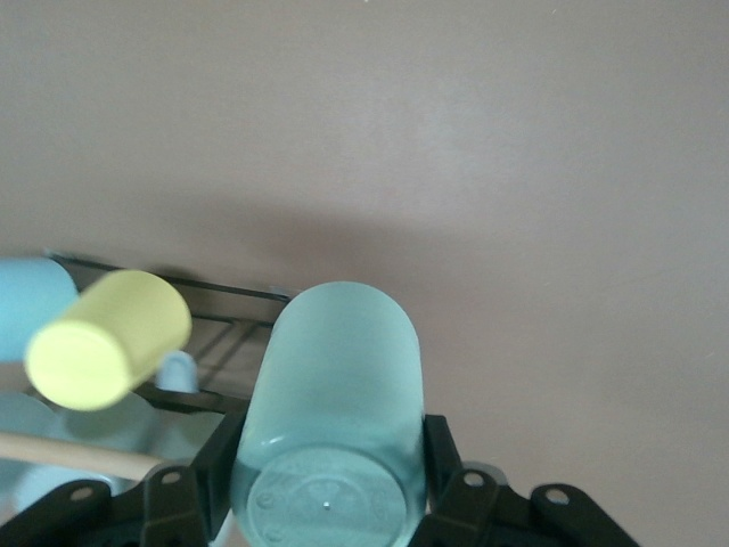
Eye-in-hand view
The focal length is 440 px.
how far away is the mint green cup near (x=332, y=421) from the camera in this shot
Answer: About 12.0cm
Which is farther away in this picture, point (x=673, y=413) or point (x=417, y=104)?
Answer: Point (x=673, y=413)
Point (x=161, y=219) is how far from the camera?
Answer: About 39.2cm
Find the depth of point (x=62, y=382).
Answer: About 25.6cm
